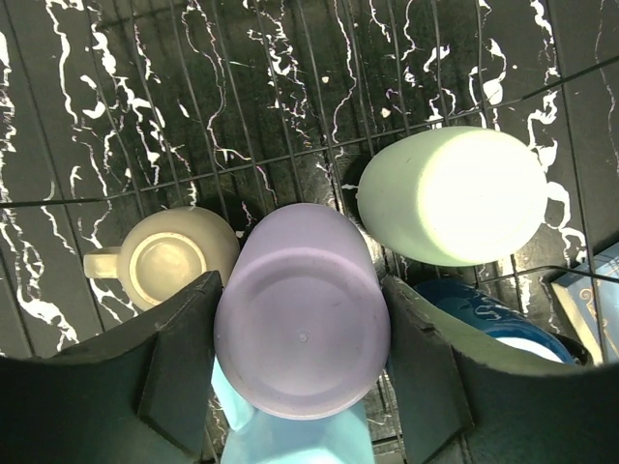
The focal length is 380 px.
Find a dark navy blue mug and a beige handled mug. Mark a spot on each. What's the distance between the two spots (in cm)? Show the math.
Dark navy blue mug: pixel (493, 324), depth: about 18.2 cm
Beige handled mug: pixel (169, 261), depth: about 19.6 cm
Difference in the image plane: about 16.5 cm
Depth difference = 19.6 - 18.2 = 1.4 cm
Total distance = sqrt(difference in the image plane^2 + depth difference^2) = sqrt(16.5^2 + 1.4^2) = 16.6 cm
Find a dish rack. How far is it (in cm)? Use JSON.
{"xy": [290, 97], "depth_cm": 26.7}
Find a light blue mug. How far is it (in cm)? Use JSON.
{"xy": [290, 440], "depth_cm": 15.8}
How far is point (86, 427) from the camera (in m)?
0.058
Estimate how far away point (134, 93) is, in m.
0.263
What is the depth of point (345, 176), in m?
0.273
